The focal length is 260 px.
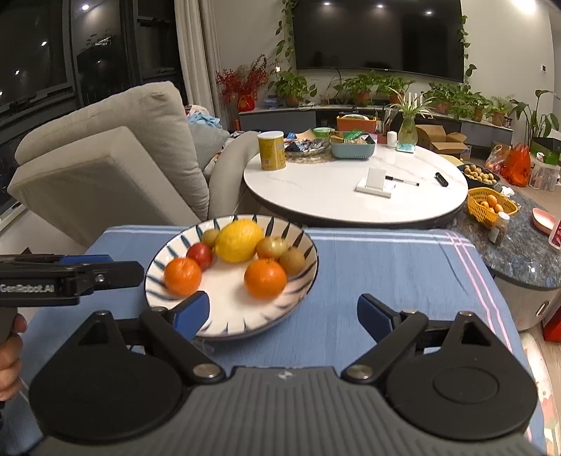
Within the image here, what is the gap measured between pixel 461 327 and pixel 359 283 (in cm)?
19.7

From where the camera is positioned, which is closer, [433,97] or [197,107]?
[197,107]

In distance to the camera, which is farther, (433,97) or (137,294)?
(433,97)

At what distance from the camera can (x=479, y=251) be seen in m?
0.551

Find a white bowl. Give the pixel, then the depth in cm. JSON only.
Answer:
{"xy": [302, 277], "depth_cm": 25.3}

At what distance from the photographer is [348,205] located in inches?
24.43

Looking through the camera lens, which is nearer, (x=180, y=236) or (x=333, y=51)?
(x=180, y=236)

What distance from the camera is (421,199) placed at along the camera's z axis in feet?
2.024

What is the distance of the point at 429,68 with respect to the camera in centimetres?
177.1

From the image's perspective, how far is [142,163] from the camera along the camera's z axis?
17.01 inches

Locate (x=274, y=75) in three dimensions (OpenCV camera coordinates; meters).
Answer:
(-0.074, -1.426, 2.064)

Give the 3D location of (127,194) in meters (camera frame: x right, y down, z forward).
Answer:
(-0.300, -0.074, 0.435)

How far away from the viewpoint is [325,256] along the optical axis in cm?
29.9

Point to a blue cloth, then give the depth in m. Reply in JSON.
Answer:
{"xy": [386, 281], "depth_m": 0.258}

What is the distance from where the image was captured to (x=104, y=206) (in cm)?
47.4

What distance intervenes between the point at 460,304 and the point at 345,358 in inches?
5.34

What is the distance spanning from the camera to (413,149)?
944mm

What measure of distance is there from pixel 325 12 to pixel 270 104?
104.7 centimetres

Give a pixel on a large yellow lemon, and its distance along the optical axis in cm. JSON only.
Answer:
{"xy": [239, 240], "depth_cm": 27.4}

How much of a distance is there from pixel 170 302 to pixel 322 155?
83.3cm
